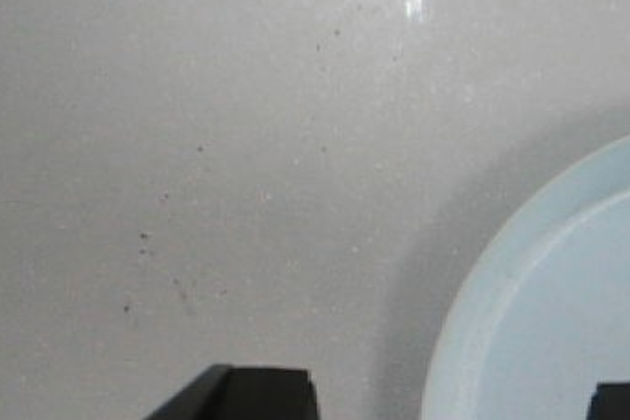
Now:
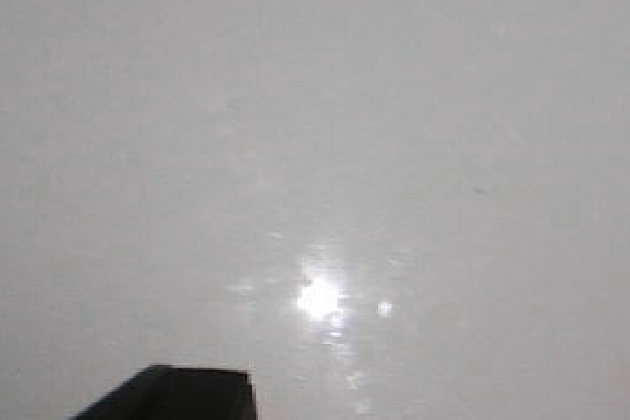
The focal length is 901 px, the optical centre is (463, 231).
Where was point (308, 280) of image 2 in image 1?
out of view
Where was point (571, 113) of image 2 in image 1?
out of view
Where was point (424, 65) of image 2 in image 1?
out of view
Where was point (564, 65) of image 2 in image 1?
out of view
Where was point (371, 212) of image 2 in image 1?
out of view
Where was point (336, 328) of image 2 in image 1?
out of view
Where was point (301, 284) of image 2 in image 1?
out of view
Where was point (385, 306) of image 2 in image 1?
out of view
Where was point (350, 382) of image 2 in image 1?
out of view
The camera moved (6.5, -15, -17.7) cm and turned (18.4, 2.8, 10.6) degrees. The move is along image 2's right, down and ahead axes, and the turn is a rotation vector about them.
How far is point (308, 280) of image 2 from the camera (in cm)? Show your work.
Match in image 1: out of view, so can't triangulate
Depth by eye ≈ 53.2 cm
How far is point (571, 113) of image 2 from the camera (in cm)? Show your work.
Match in image 1: out of view, so can't triangulate
Depth by eye ≈ 59.5 cm
